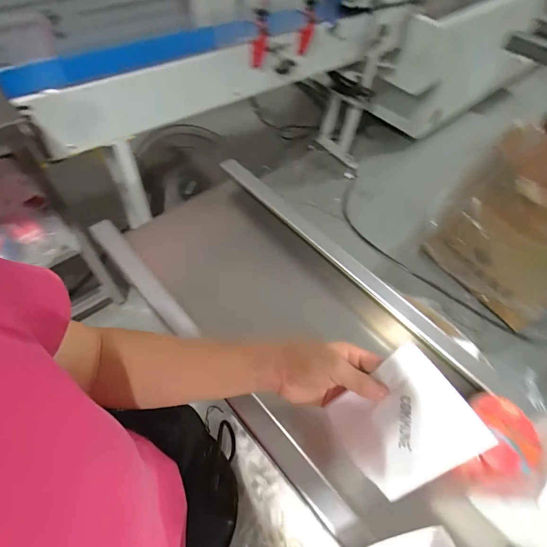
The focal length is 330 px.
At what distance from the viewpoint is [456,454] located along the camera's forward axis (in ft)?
1.016

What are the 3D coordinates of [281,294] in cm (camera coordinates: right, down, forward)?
(1.8, 4.9, 78.5)

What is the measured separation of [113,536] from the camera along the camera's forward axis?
0.211 meters

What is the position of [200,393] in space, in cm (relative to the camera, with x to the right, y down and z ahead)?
(-7.9, 12.9, 35.9)

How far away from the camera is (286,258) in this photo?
0.761 meters

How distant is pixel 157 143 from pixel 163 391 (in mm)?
1499

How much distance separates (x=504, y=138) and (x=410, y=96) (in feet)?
3.177

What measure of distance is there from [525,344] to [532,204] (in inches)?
27.87

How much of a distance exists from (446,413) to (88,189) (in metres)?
1.547

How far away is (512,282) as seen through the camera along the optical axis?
1373 millimetres

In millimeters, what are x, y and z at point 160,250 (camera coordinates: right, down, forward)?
(-265, -54, 782)

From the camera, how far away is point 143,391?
0.353m

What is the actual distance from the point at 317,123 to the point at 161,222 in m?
2.089

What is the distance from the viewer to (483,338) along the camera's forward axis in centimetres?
161.9

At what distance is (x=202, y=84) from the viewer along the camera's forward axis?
112.2cm

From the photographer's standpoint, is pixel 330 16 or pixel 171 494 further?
pixel 330 16

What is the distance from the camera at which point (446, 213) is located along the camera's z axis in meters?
1.454

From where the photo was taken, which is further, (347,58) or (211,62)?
(347,58)

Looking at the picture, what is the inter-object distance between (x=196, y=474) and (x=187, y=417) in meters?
0.064

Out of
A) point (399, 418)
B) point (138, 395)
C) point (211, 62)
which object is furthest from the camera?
point (211, 62)

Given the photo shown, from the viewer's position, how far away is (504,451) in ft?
1.228

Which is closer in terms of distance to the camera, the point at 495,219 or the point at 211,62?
the point at 211,62

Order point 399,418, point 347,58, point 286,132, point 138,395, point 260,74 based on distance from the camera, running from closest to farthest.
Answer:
point 399,418
point 138,395
point 260,74
point 347,58
point 286,132
